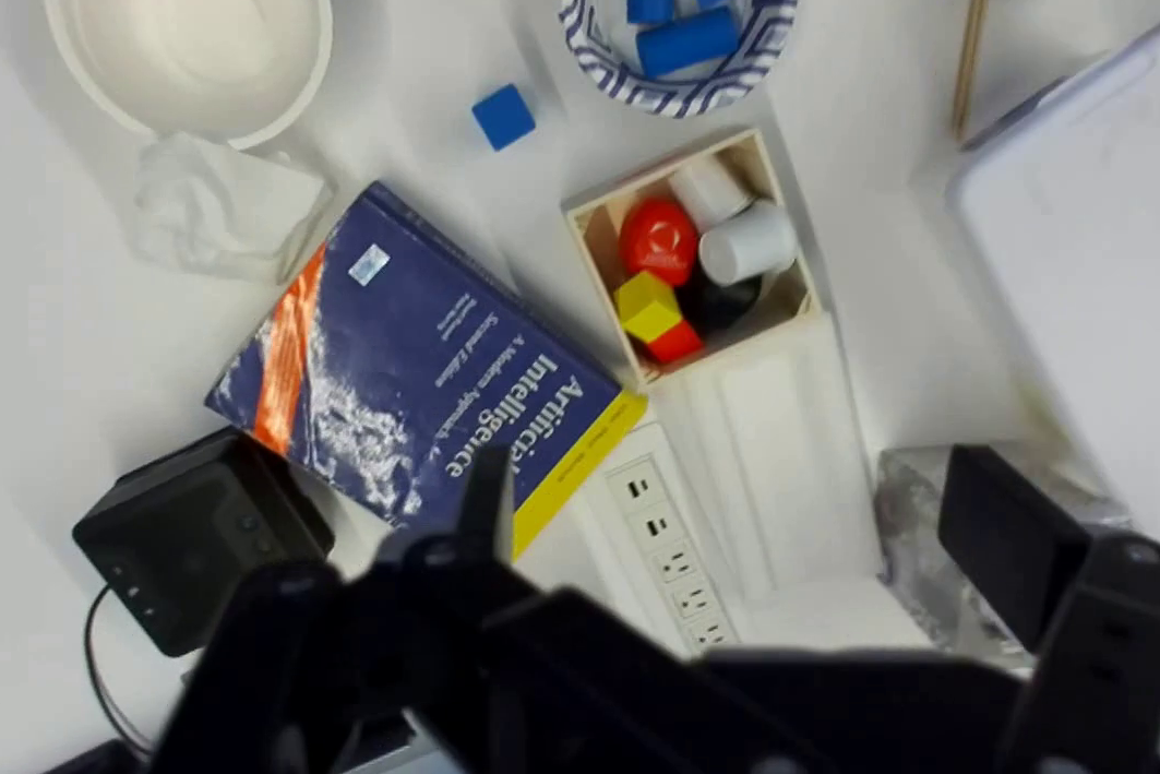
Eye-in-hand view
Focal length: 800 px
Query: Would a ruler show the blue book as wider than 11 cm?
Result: yes
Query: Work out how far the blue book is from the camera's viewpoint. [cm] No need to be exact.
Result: From where the picture was taken, the blue book is about 55 cm away.
